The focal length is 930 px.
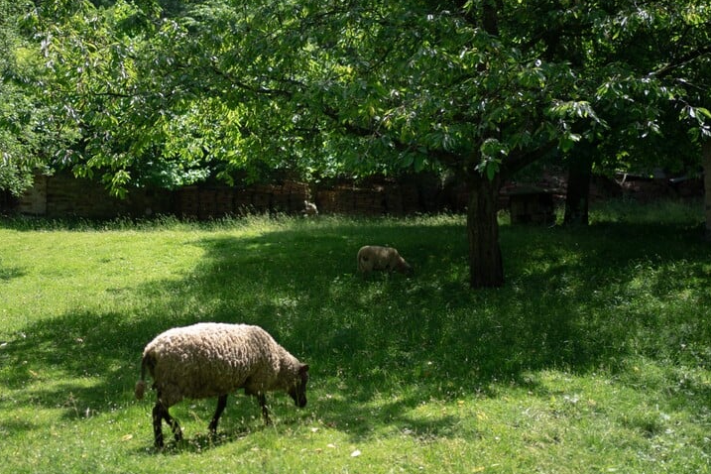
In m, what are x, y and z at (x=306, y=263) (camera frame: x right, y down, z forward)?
(-1.01, 0.54, 19.16)

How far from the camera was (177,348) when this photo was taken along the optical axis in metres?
8.16

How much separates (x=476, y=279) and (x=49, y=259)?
10329 mm

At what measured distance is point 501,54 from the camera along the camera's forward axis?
38.7 feet

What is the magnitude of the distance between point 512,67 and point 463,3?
408 cm

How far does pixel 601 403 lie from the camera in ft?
32.5

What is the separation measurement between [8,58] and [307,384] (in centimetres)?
1177

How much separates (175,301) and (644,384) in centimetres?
790

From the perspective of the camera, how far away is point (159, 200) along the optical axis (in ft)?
97.6

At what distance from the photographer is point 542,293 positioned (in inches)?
601

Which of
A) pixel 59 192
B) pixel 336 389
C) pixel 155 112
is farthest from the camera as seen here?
pixel 59 192

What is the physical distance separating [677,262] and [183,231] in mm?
13543

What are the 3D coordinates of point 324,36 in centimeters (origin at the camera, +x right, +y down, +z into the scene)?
(-45, -292, 1335)

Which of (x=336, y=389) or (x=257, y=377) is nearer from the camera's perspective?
(x=257, y=377)

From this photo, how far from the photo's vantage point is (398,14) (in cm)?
1336

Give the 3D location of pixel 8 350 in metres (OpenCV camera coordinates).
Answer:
(-4.91, 1.61, 12.95)

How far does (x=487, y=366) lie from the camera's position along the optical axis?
1156 centimetres

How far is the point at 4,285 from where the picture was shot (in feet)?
59.1

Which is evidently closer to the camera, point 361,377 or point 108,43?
point 361,377

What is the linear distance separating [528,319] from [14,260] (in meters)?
12.7

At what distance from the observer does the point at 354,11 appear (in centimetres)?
1330

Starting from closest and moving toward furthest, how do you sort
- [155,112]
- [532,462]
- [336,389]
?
[532,462], [336,389], [155,112]
